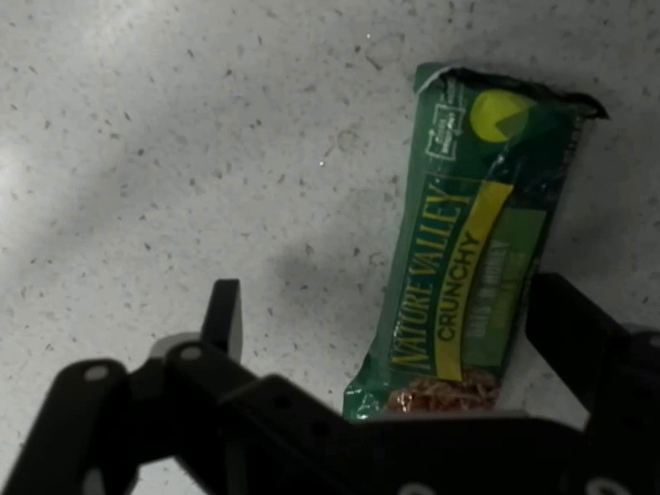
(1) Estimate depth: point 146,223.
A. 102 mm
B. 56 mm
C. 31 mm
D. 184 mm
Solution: D.
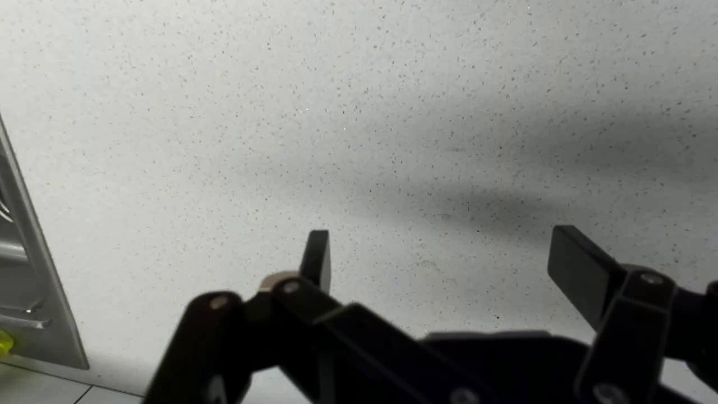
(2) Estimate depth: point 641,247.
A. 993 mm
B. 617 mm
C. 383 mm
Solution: C.
